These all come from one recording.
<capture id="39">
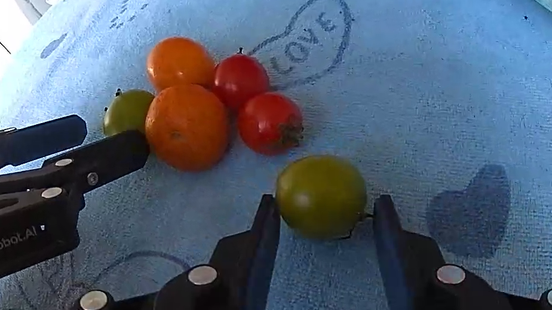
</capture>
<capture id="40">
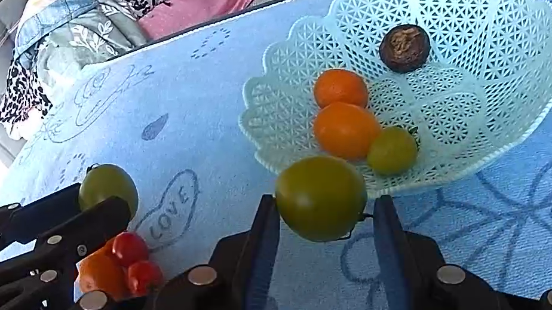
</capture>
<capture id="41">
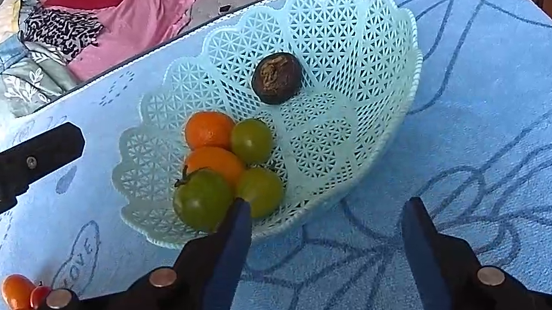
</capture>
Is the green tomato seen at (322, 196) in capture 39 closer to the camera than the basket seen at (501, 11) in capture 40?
yep
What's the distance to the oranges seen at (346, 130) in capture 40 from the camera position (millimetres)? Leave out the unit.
229
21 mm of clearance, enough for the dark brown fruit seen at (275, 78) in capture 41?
nope
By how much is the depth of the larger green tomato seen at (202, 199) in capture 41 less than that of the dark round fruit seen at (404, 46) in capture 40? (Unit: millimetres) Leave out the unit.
92
